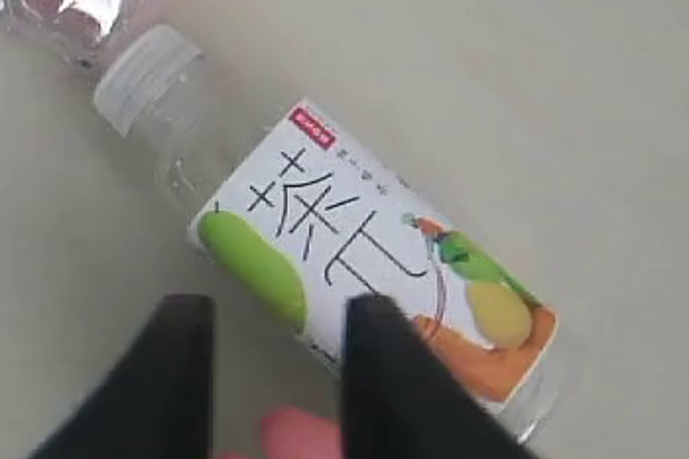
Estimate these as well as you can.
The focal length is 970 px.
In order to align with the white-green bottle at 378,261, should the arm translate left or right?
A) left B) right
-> B
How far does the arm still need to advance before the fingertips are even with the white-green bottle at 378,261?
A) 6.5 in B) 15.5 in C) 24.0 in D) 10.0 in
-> A
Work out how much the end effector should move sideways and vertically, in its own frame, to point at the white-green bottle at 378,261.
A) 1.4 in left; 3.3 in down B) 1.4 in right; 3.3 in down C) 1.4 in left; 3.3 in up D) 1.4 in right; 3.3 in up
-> B
